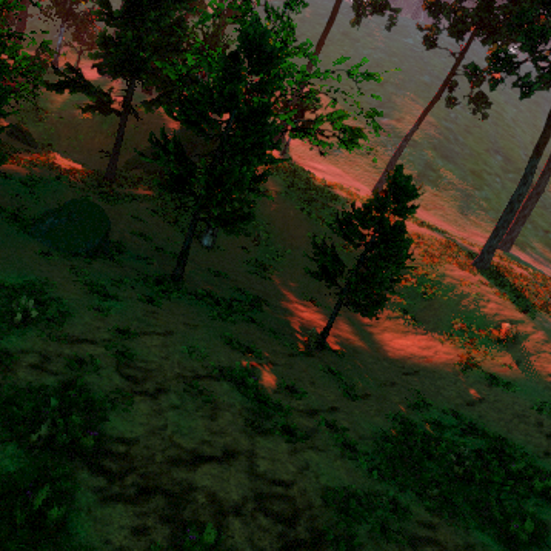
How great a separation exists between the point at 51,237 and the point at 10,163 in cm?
905

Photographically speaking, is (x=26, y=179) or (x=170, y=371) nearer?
(x=170, y=371)

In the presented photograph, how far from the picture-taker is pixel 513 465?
12.6 metres

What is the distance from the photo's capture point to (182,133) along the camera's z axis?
31160 millimetres

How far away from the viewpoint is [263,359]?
46.4ft

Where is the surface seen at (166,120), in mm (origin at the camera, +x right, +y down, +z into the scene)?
(-7985, -11108, 34536)

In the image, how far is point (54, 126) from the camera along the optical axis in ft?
107

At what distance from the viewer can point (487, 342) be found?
21.6m

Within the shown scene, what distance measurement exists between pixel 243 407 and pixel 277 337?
4.89 metres

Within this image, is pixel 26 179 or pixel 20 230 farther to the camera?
pixel 26 179

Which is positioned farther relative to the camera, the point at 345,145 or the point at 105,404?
the point at 345,145

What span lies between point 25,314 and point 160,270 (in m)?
7.17

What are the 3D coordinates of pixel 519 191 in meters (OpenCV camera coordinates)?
(11.85, -4.18, 26.36)

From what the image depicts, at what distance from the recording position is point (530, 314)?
23.3m

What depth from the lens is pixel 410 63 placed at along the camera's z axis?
80646 millimetres

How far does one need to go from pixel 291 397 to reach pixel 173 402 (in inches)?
138

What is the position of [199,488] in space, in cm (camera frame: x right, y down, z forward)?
(-134, 360, 825)

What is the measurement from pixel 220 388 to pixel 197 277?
7.52 m

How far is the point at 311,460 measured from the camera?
10413 millimetres

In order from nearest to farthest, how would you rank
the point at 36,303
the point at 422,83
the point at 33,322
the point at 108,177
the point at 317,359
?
1. the point at 33,322
2. the point at 36,303
3. the point at 317,359
4. the point at 108,177
5. the point at 422,83

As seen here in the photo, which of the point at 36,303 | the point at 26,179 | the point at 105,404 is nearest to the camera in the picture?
the point at 105,404

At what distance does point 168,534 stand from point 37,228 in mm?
12516

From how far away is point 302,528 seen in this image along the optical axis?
8.41m
